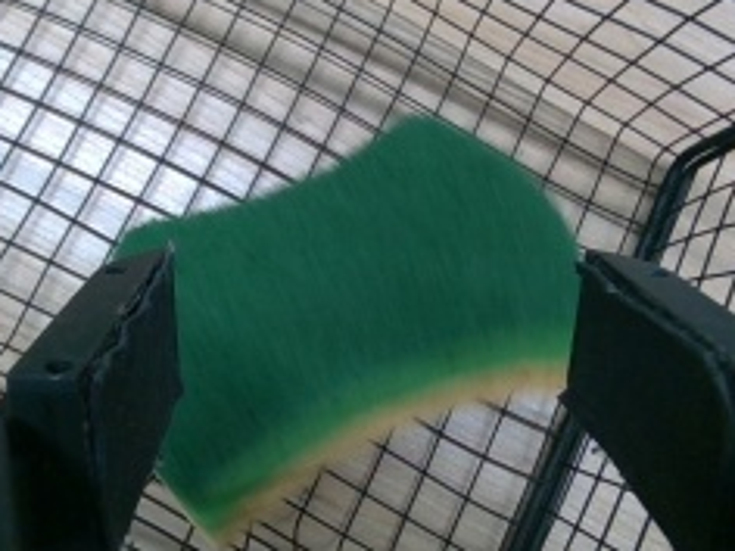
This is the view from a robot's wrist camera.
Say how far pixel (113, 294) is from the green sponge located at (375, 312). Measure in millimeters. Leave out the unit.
73

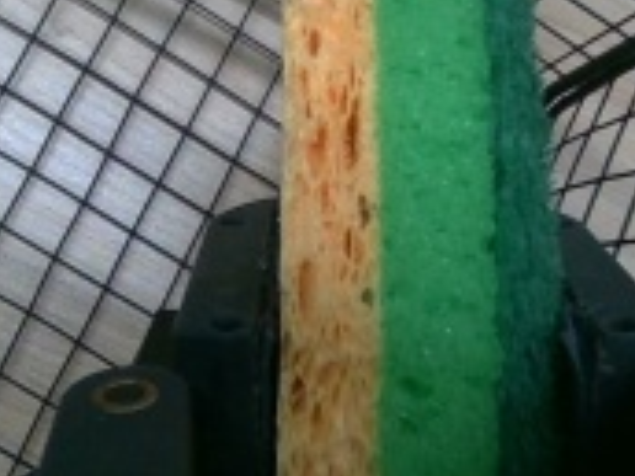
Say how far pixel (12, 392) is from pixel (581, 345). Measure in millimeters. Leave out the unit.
127

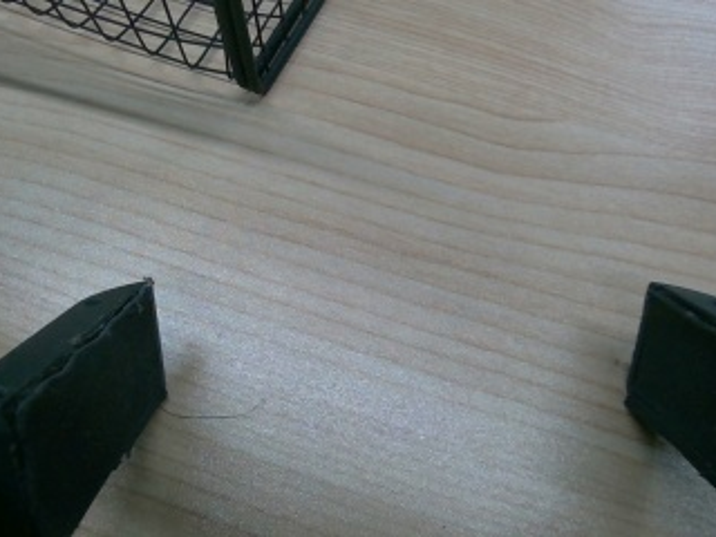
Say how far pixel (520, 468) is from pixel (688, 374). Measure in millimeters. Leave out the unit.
34

